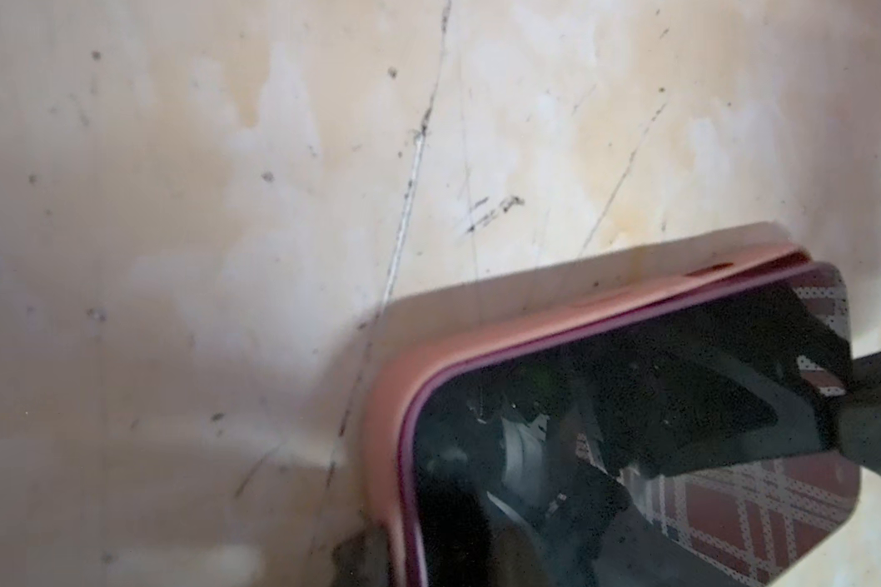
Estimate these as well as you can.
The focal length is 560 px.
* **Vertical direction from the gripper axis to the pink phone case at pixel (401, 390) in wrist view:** up
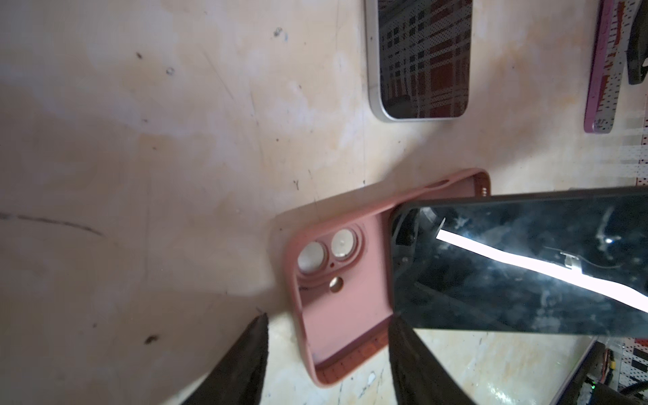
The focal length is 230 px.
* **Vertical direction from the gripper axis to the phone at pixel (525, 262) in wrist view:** up
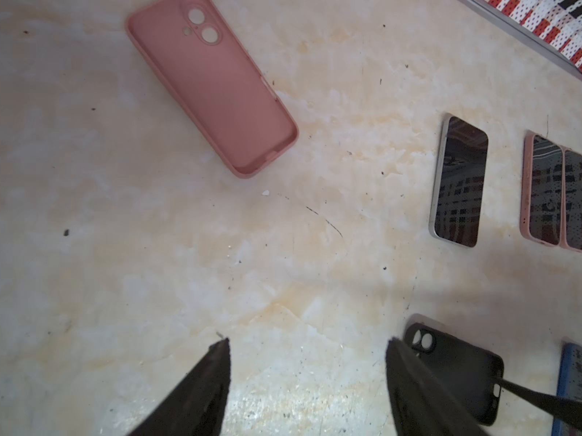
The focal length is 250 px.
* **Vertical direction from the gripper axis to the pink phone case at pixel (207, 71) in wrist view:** up
